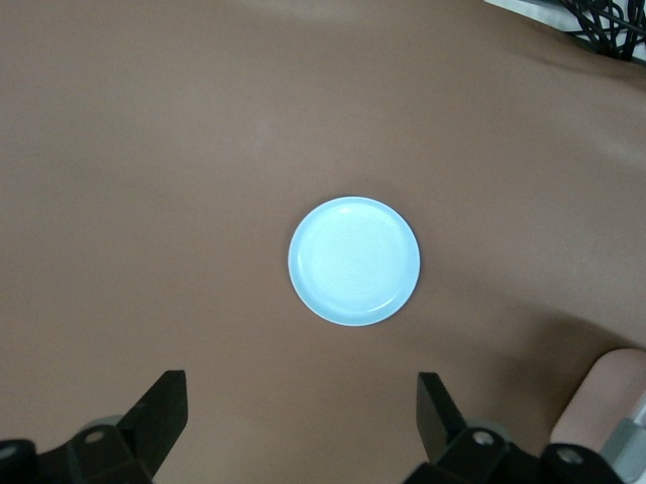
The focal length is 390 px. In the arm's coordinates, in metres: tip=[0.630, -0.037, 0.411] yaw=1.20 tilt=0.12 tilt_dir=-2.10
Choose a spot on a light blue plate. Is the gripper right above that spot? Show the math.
Light blue plate: at (353, 262)
Spot straight below the gripper: (352, 269)
Offset right in the picture ≈ 0.002 m
Offset up in the picture ≈ 0.011 m
Picture right, in the arm's axes = (cos(yaw), sin(yaw)) = (cos(1.20), sin(1.20)) = (0.362, 0.932)
Picture up, in the arm's axes = (-sin(yaw), cos(yaw)) = (-0.932, 0.362)
Move = offset right × picture right + offset up × picture up = 0.002 × (0.362, 0.932) + 0.011 × (-0.932, 0.362) = (-0.010, 0.006) m
New position = tip + move = (0.630, -0.037) + (-0.010, 0.006) = (0.620, -0.031) m
Distance to move = √((-0.010)² + 0.006²) = 0.012 m
Lined up (within 0.02 m)? 0.012 < 0.02, so yes
